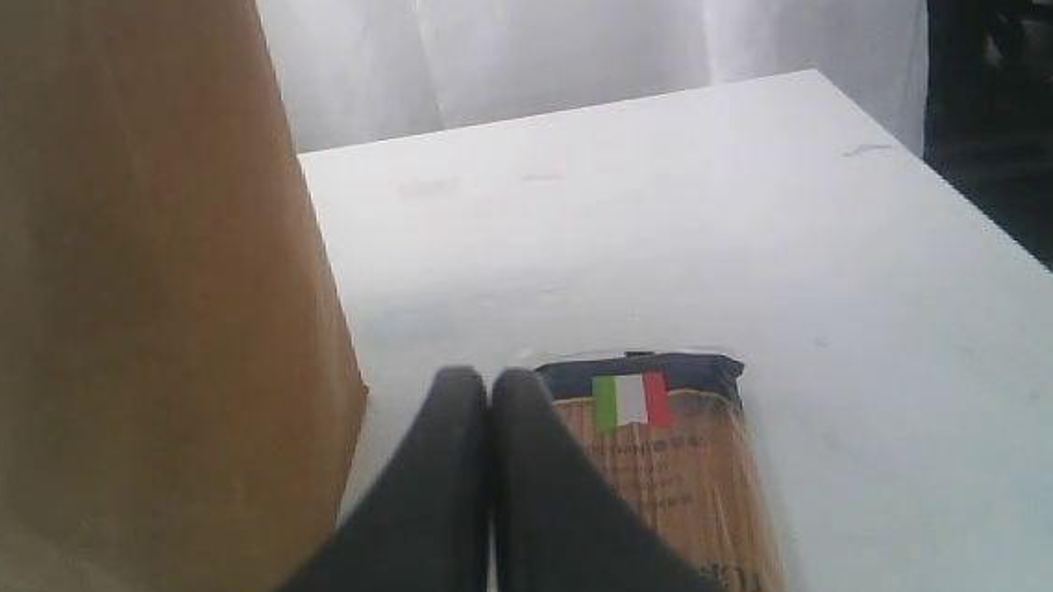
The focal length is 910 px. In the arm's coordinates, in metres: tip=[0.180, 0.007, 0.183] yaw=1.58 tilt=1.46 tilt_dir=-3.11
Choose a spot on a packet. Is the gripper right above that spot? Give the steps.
Packet: at (681, 476)
Going straight down, the gripper lands: below the image
Error right in the image ≈ 0.049 m
Error up in the image ≈ 0.161 m
Image right, in the arm's axes = (cos(yaw), sin(yaw)) = (cos(1.58), sin(1.58)) = (-0.009, 1.000)
Image up, in the arm's axes = (-sin(yaw), cos(yaw)) = (-1.000, -0.009)
Move = error right × image right + error up × image up = 0.049 × (-0.009, 1.000) + 0.161 × (-1.000, -0.009) = (-0.161, 0.048) m
New position = tip + move = (0.180, 0.007) + (-0.161, 0.048) = (0.019, 0.055) m
Distance to move = √((-0.161)² + 0.048²) = 0.168 m
Lined up (within 0.02 m)? 0.168 ≥ 0.02, so no
